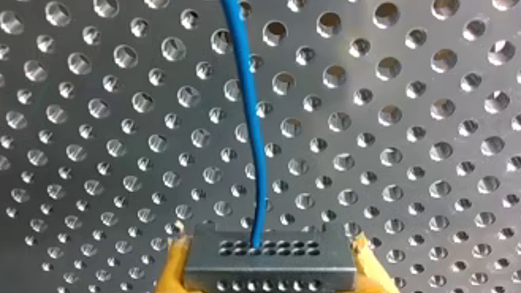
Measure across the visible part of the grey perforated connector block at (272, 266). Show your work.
Real size ≈ 4.0 cm
Opposite edges: (186, 266), (353, 266)
Apparent size = 353 − 186 = 167 px
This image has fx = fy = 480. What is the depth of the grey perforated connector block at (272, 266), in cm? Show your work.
Depth = focal length × real size ÷ apparent size = 480 × 4.0 ÷ 167 = 11.5 cm
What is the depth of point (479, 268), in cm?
24.0
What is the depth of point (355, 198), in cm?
22.3
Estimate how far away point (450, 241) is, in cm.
23.2
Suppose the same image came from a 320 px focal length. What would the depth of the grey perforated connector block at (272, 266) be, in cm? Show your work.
Depth = focal length × real size ÷ apparent size = 320 × 4.0 ÷ 167 = 7.7 cm
